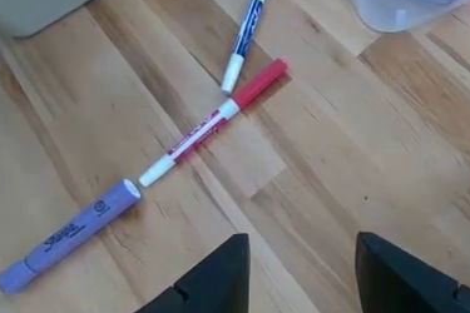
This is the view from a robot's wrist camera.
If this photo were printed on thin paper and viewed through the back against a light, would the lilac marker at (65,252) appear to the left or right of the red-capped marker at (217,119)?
Right.
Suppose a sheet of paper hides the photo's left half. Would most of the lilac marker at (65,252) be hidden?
Yes.
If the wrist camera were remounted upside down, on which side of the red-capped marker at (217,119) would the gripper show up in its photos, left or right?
Left.
